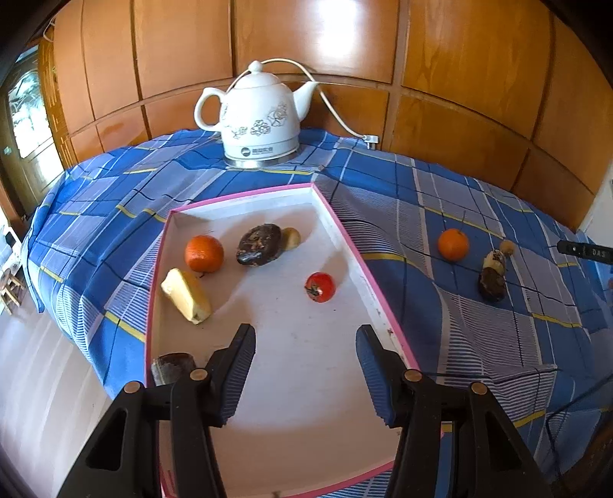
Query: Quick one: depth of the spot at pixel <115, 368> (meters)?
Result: 0.161m.
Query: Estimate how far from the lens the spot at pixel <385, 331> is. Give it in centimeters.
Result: About 17.5cm from the camera.
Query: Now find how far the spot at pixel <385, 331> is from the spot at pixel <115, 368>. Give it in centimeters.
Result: I'd say 25.6cm.
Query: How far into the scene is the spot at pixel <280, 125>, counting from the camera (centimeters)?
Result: The depth is 34.5cm.
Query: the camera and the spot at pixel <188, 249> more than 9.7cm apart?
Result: Yes
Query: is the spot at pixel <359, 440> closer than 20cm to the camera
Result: Yes
